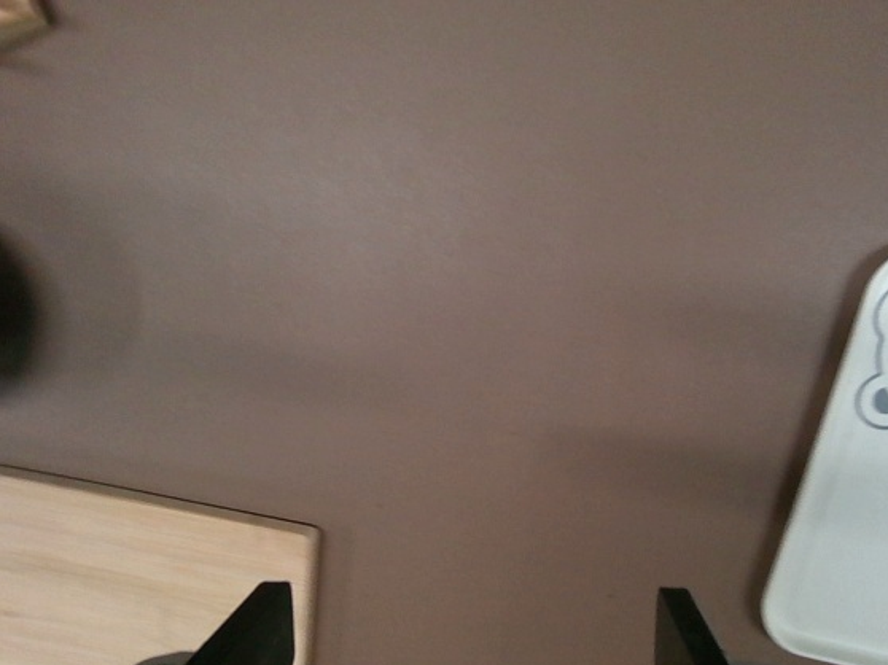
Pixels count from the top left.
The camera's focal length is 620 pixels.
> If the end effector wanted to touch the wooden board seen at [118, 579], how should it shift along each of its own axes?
10.6 inches left, 3.8 inches down, 10.2 inches forward
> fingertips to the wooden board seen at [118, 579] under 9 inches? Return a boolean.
false
